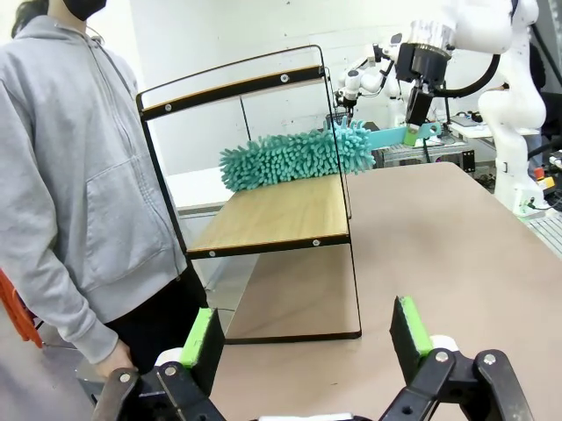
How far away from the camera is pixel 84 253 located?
0.492 meters

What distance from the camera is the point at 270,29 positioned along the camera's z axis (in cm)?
312.5

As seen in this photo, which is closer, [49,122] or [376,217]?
[49,122]

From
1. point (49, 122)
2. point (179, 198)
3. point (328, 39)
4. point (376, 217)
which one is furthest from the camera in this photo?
point (328, 39)

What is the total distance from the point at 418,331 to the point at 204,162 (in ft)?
8.187

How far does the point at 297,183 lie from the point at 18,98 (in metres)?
0.502

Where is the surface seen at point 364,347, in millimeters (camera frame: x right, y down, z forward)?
(109, 173, 383)

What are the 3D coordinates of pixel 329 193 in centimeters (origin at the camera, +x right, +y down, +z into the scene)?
(7.3, -3.3, 47.7)

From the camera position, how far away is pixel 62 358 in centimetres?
148.7

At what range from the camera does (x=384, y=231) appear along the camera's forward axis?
0.664 metres

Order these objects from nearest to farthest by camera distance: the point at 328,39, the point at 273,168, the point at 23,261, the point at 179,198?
the point at 23,261 → the point at 273,168 → the point at 179,198 → the point at 328,39

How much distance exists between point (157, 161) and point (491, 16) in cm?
62.9

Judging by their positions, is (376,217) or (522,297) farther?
(376,217)

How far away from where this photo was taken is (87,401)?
1176mm

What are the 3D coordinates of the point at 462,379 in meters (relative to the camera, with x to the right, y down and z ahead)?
(0.058, 0.052, 0.081)

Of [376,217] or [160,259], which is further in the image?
[376,217]

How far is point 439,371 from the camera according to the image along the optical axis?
82 mm

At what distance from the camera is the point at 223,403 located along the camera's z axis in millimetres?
338

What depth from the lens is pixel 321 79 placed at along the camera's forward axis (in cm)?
28.4

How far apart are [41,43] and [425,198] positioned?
36.73 inches

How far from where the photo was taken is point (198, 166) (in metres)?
2.386

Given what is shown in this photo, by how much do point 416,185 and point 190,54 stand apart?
2334mm

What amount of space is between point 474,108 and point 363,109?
1336mm
